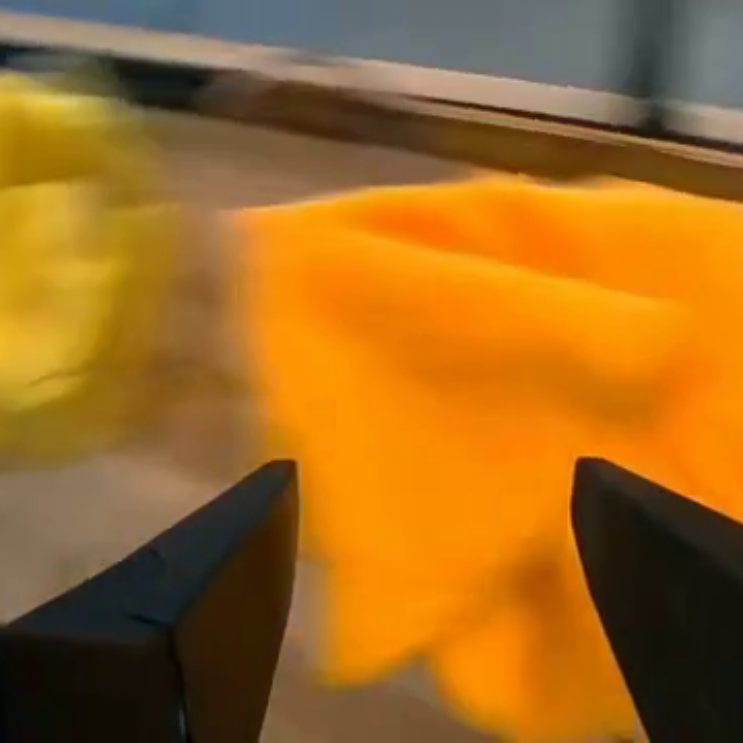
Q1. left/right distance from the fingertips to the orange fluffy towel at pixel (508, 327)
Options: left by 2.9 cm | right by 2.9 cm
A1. right by 2.9 cm

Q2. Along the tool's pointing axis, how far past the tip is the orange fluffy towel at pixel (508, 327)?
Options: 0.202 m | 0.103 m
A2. 0.103 m

